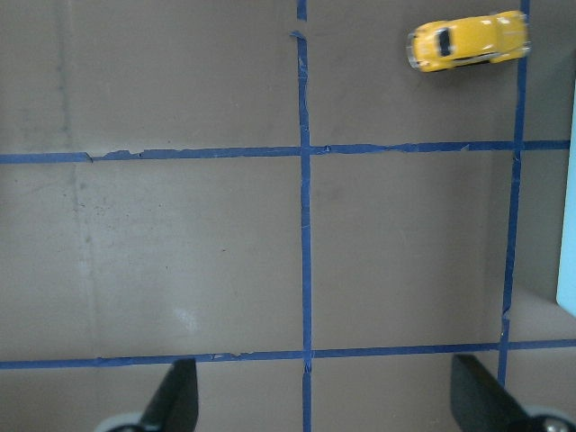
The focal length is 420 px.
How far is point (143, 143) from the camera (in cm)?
45.1
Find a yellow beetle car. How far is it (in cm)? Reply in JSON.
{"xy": [441, 45], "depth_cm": 40.7}
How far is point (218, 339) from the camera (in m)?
0.493
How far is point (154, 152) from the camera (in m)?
0.453
